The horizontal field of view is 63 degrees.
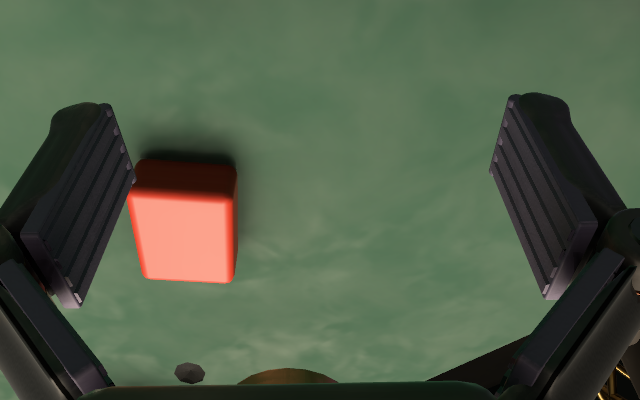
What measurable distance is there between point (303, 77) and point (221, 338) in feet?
0.58

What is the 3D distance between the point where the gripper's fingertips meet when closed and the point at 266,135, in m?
0.07

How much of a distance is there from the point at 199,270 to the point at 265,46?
0.326ft

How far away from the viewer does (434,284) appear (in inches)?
10.43

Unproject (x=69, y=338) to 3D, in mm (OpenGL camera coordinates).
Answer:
(-38, -21, -80)

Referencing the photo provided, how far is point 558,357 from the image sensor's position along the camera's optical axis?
76 millimetres

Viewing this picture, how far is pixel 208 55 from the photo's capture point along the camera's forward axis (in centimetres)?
17.6

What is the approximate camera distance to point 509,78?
183 millimetres

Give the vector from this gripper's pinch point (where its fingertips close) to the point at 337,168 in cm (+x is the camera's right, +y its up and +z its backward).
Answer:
(0.9, -0.4, -7.6)

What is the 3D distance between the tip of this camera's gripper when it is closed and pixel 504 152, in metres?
0.05

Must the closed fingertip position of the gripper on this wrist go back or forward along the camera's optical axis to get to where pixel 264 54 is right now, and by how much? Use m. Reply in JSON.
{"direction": "forward", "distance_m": 0.040}

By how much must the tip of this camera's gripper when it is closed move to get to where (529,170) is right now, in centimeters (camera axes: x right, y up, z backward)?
(4.9, -1.0, 1.9)

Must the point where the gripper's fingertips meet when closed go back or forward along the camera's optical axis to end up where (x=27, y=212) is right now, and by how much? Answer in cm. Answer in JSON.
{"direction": "back", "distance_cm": 3.4}

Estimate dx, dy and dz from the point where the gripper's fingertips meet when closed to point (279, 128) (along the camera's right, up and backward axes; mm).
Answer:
(-13, 10, -62)

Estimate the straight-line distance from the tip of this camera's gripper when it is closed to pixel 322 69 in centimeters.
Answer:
5.3

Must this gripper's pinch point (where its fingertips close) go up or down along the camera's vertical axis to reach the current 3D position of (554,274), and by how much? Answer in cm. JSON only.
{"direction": "down", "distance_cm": 3.2}

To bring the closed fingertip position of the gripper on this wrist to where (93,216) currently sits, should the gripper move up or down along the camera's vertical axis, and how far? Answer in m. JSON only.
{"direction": "down", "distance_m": 0.020}

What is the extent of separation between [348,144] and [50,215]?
12.3 centimetres

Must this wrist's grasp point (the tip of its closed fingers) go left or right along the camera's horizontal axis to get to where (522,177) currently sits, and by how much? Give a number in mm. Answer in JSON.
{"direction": "right", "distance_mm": 48}

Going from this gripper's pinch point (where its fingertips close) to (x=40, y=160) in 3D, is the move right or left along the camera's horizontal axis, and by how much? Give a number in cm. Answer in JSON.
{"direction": "left", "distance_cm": 5.7}
